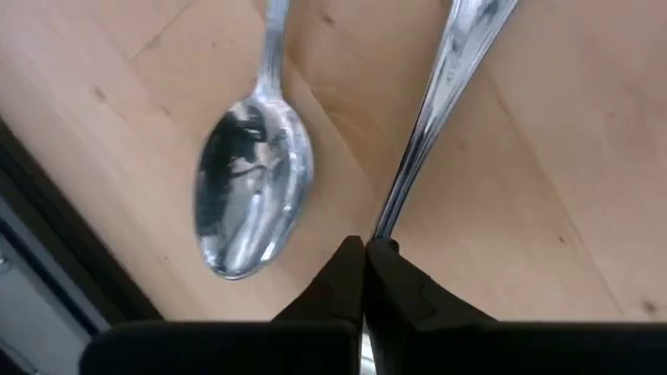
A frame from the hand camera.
| depth reading for the spot at pixel (90, 18) (centimeters) | 10.4 |
| the spot at pixel (498, 65) ↔ the spot at pixel (22, 284) distance (centimeters) | 19.1 |
| the spot at pixel (362, 221) camera depth (centimeters) | 11.1 |
| the spot at pixel (498, 65) camera range (centimeters) | 9.1 |
| the spot at pixel (155, 263) distance from the spot at pixel (362, 221) (centimeters) | 8.2 |
| the spot at pixel (155, 263) distance from lens (centimeters) | 12.9 |
| the spot at pixel (551, 46) range from camera (centimeters) | 8.8 |
